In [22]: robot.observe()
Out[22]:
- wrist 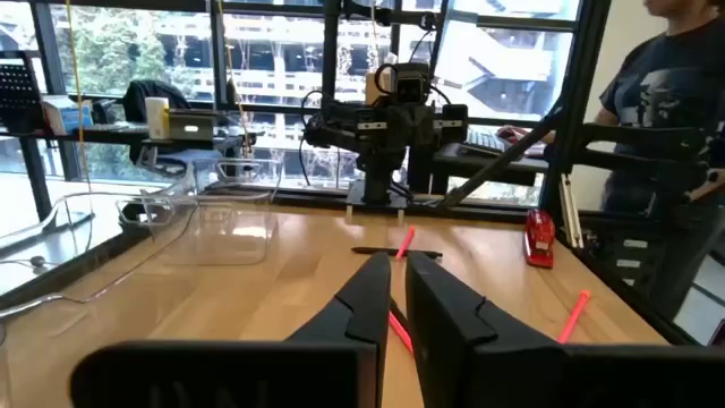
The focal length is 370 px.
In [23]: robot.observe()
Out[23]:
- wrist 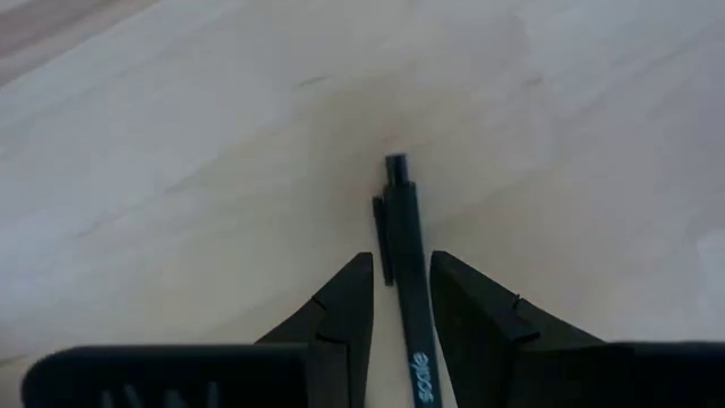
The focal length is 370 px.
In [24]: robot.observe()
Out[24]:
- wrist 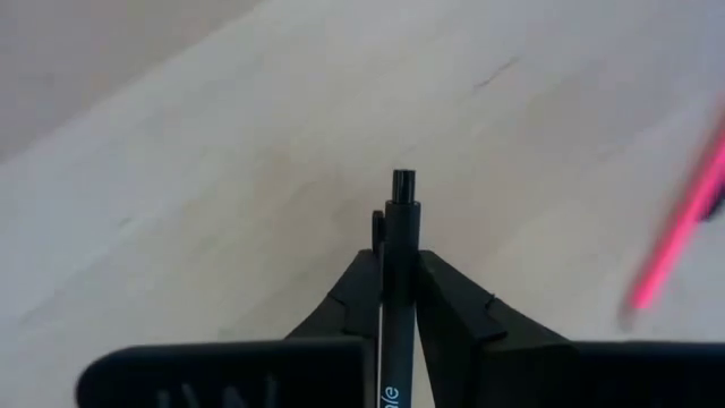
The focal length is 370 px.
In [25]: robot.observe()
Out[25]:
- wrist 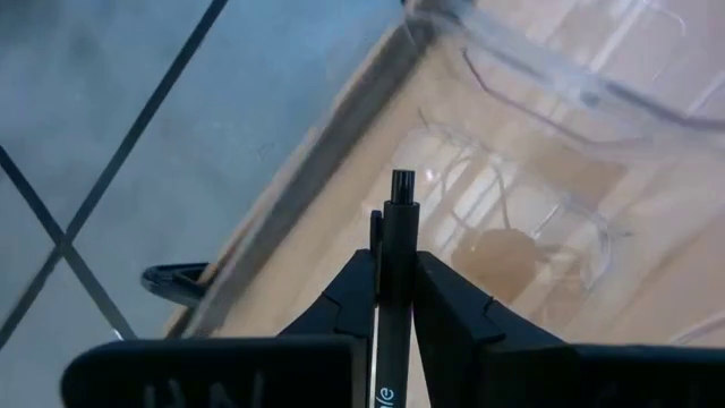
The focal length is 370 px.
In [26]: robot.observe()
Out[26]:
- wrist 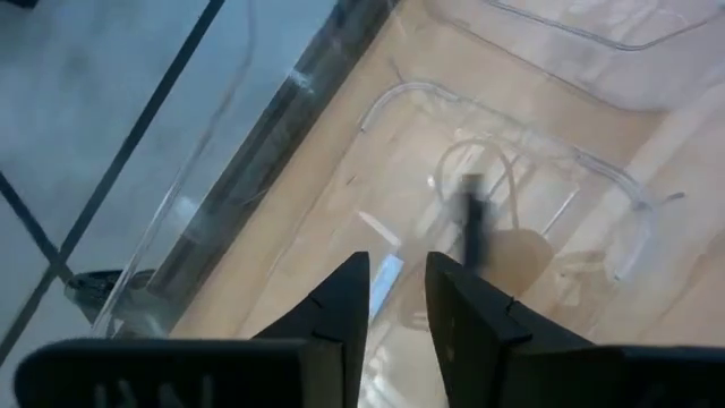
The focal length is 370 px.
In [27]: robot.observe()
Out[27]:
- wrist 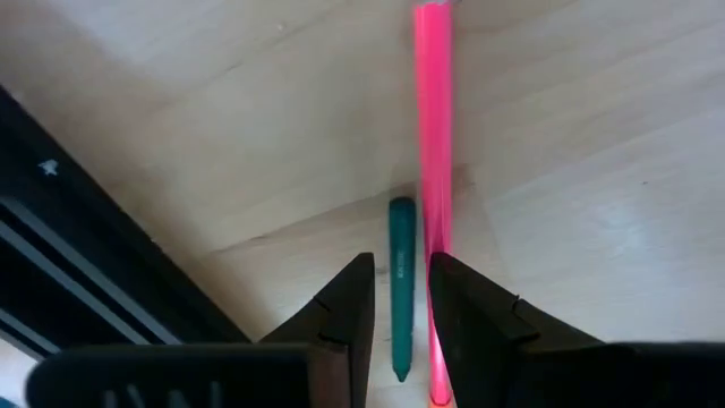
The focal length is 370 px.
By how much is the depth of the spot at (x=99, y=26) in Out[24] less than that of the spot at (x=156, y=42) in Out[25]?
4.7ft
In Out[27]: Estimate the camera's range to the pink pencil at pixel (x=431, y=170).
Approx. 0.3ft
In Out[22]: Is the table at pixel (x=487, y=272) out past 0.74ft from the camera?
Yes
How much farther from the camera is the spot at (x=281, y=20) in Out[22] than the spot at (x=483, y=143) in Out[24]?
9.1ft
